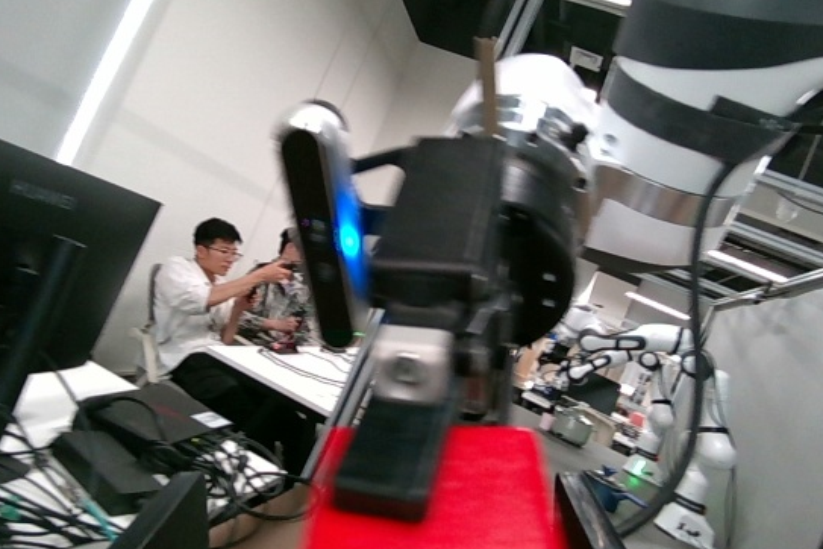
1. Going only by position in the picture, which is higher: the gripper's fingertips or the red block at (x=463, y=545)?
the gripper's fingertips
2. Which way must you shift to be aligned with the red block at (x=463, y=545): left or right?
right
